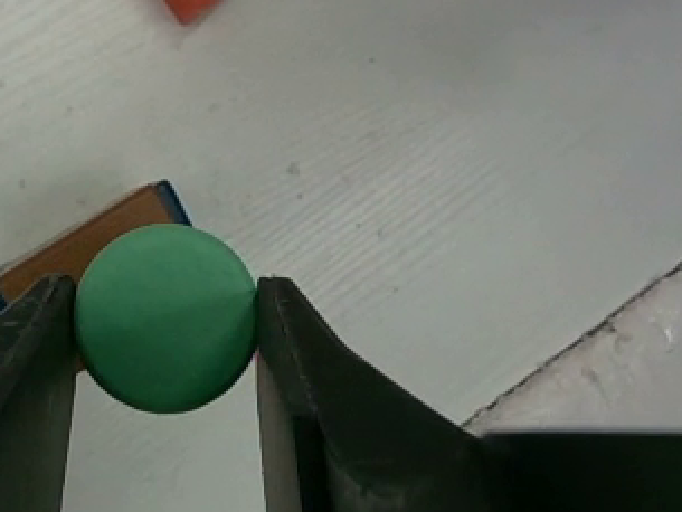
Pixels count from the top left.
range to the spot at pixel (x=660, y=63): 36cm.
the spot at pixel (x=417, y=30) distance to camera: 32cm.
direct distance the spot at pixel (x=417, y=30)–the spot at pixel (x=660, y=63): 10cm.
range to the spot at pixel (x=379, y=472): 7cm.
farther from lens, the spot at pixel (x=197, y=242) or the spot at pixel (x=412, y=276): The spot at pixel (x=412, y=276).
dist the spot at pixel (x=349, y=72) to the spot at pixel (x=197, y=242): 19cm.
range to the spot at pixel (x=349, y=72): 32cm.
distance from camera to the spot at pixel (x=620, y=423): 35cm.
